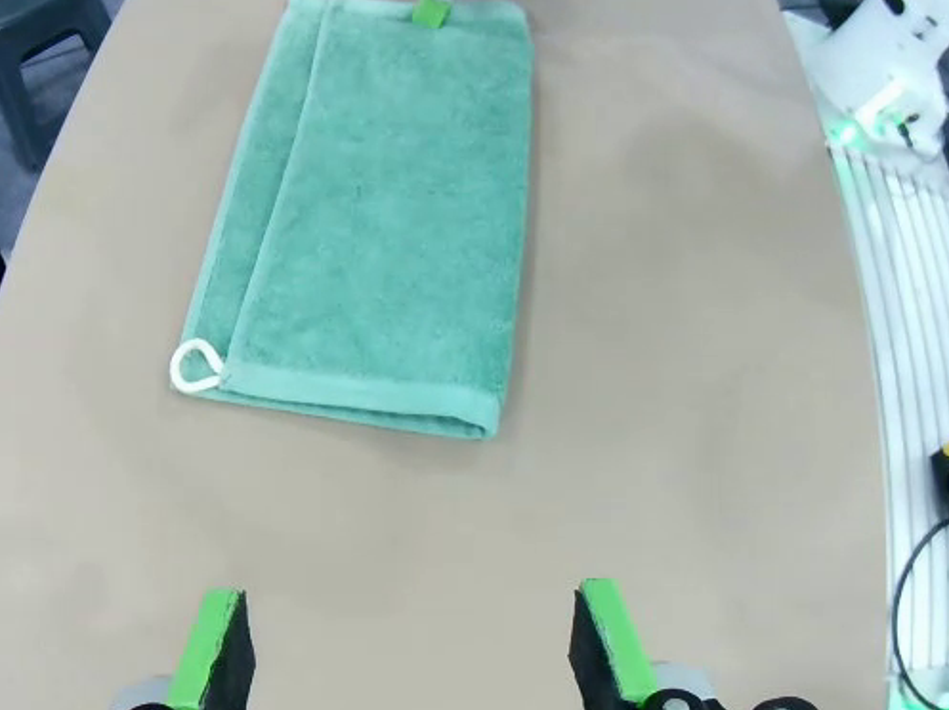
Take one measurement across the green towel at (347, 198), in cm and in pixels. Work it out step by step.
Real size ≈ 19.1 cm
Edges: (227, 179), (523, 227)
Apparent size = √((523 − 227)² + (227 − 179)²) = 300 px
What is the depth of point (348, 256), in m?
0.41
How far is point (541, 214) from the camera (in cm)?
43.0
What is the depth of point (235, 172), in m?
0.42
